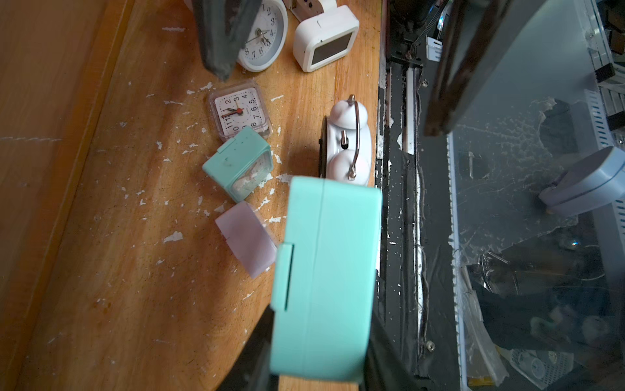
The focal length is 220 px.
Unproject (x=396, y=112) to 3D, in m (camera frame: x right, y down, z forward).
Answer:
(0.123, -0.110, 0.336)

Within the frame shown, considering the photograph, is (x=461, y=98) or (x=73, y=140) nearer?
(x=461, y=98)

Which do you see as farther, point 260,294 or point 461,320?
point 461,320

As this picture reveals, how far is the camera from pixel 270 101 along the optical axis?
29.6 centimetres

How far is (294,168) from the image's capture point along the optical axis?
0.281 metres

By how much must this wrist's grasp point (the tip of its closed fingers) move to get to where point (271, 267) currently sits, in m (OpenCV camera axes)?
(-0.050, 0.032, 0.151)

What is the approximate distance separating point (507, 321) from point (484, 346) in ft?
0.163

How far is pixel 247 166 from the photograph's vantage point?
209 millimetres

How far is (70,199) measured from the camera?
20.7cm

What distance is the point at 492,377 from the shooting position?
0.269 metres

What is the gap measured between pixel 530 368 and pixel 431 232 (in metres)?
0.202

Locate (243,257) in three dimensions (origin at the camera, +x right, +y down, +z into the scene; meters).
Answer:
(-0.063, 0.055, 0.190)

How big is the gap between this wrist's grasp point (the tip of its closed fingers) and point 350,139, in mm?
147

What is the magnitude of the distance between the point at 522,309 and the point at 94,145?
566 millimetres

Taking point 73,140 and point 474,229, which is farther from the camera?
point 474,229

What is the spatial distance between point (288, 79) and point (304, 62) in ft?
0.103

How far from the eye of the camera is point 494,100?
1.269 ft

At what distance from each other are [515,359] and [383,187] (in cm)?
26.6

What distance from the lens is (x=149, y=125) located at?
25.5cm

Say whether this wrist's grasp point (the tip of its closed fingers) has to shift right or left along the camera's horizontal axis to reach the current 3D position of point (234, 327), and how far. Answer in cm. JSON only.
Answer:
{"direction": "left", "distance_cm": 8.4}

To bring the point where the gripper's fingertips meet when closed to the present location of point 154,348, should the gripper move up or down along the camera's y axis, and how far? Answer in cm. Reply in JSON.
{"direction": "down", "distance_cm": 9.2}

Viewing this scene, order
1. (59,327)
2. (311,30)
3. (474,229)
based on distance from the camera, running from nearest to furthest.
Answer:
(59,327), (311,30), (474,229)

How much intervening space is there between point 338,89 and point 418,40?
179 mm

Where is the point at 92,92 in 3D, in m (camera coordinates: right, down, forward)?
(-0.233, -0.094, 0.228)

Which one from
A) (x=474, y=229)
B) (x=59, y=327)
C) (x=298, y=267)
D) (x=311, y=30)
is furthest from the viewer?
(x=474, y=229)

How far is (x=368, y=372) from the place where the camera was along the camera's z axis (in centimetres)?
6.9

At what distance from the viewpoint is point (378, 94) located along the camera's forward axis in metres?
0.338
